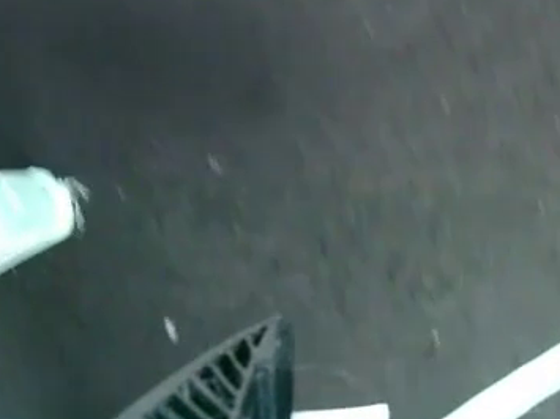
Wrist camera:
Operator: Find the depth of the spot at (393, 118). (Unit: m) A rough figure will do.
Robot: 0.27 meters.
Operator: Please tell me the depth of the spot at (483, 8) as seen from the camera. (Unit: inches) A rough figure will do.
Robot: 10 inches.
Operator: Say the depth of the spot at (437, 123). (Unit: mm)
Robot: 265 millimeters.
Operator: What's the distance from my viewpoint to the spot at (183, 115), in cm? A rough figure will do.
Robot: 28 centimeters.
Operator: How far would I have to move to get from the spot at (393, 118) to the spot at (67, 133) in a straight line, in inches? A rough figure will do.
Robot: 5 inches.
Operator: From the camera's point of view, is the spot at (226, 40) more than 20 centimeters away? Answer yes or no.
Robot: Yes.
